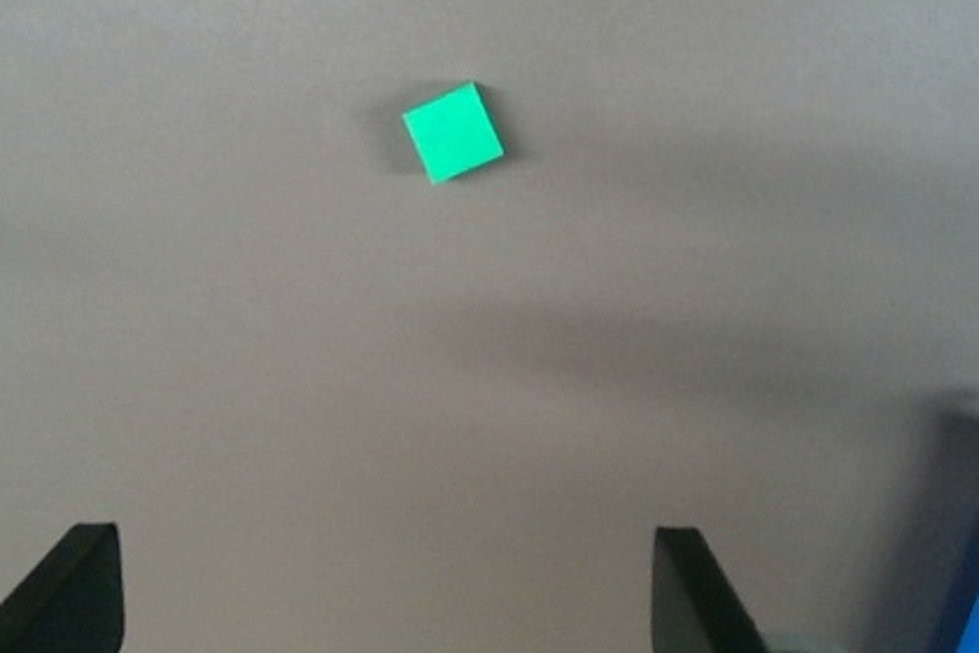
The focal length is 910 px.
- The small bright green cube within 0.14 meters of the fingers' ends? Format: JSON
- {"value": false}
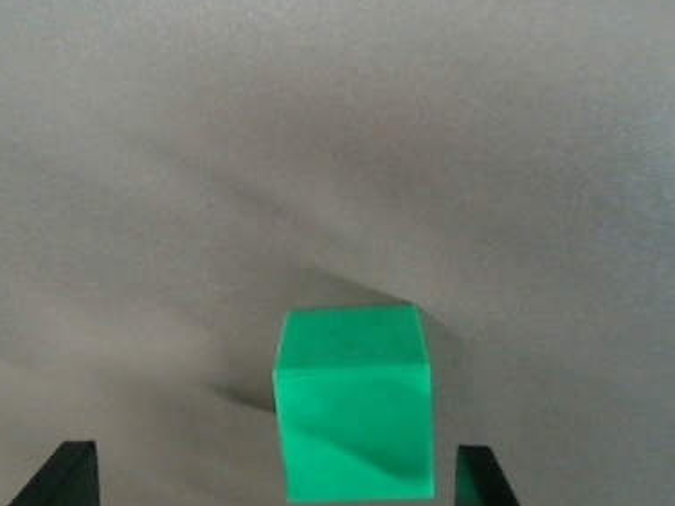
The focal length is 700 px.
- The small bright green cube within 0.081 meters of the fingers' ends? Format: JSON
- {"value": true}
